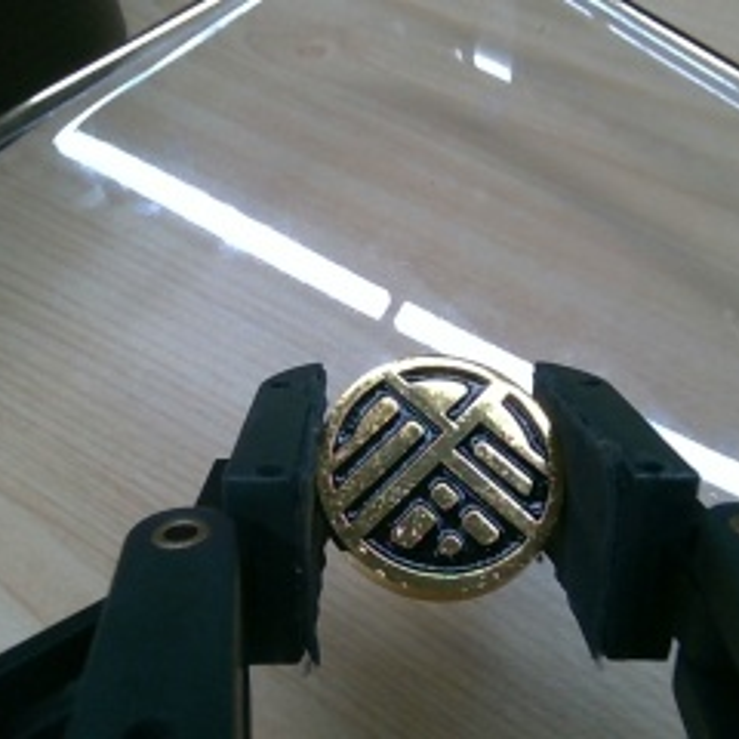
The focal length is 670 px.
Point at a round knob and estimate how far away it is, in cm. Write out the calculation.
Pixel: (438, 475)
Endpoints: (440, 358), (440, 598)
Span in pixels = 598 − 358 = 240 px
True span ≈ 3.1 cm
Distance = focal length × true span ÷ span in pixels = 670 × 3.1 ÷ 240 = 8.7 cm
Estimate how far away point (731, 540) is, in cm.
6.5
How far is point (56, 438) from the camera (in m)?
0.15
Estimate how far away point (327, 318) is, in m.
0.17
